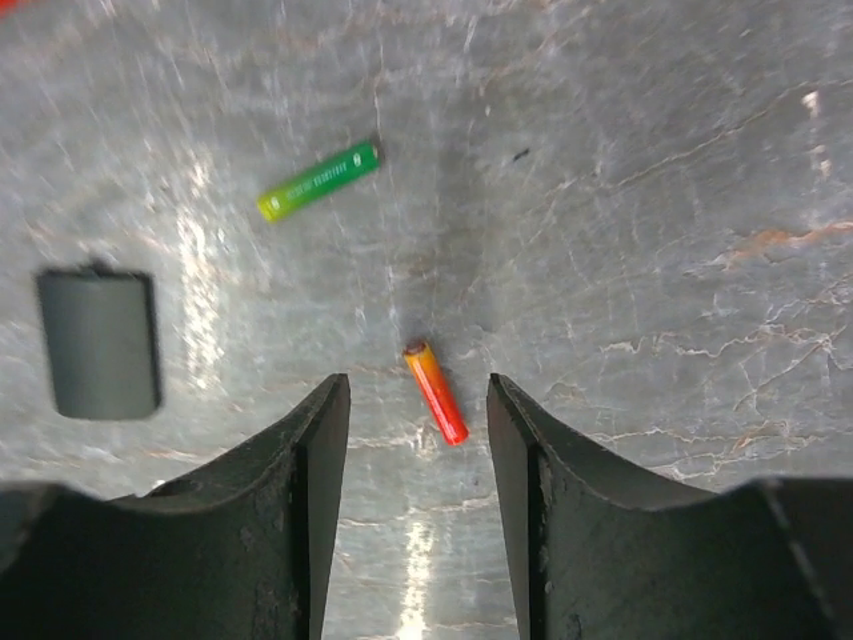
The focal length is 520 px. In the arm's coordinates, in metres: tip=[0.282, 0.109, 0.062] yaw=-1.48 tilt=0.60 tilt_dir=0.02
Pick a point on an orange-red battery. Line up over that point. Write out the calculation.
Orange-red battery: at (419, 356)
Going straight down, the gripper lands at: (410, 329)
Gap right in the image: about 0.002 m
Gap up in the image: about -0.007 m
Image right, in the arm's axes = (cos(yaw), sin(yaw)) = (cos(-1.48), sin(-1.48)) = (0.091, -0.996)
Image up, in the arm's axes = (-sin(yaw), cos(yaw)) = (0.996, 0.091)
Move = gap right * image right + gap up * image up = 0.002 * (0.091, -0.996) + (-0.007) * (0.996, 0.091) = (-0.007, -0.003) m
Target = tip + move = (0.282, 0.109) + (-0.007, -0.003) = (0.275, 0.106) m
Distance to move = sqrt((-0.007)^2 + (-0.003)^2) = 0.008 m
Lined up to begin with (within 0.02 m)? 0.008 < 0.02, so yes
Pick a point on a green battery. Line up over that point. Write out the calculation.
Green battery: at (353, 163)
Going straight down, the gripper lands at: (410, 329)
Gap right in the image: about -0.017 m
Gap up in the image: about 0.062 m
Image right, in the arm's axes = (cos(yaw), sin(yaw)) = (cos(-1.48), sin(-1.48)) = (0.091, -0.996)
Image up, in the arm's axes = (-sin(yaw), cos(yaw)) = (0.996, 0.091)
Move = gap right * image right + gap up * image up = -0.017 * (0.091, -0.996) + 0.062 * (0.996, 0.091) = (0.060, 0.023) m
Target = tip + move = (0.282, 0.109) + (0.060, 0.023) = (0.342, 0.132) m
Distance to move = sqrt(0.060^2 + 0.023^2) = 0.064 m
Lined up to begin with (within 0.02 m)? 0.064 >= 0.02, so no
